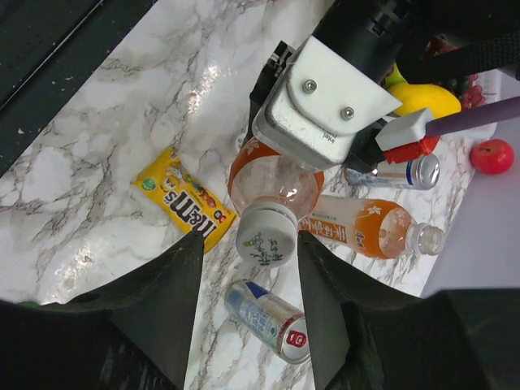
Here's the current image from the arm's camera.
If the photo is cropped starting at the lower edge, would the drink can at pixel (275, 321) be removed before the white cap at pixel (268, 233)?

yes

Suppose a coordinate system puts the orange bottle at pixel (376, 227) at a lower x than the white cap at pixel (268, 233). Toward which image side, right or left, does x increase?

left

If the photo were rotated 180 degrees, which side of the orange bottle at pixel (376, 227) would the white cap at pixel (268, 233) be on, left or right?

right

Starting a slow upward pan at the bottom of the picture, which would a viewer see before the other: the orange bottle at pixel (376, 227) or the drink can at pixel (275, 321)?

the drink can

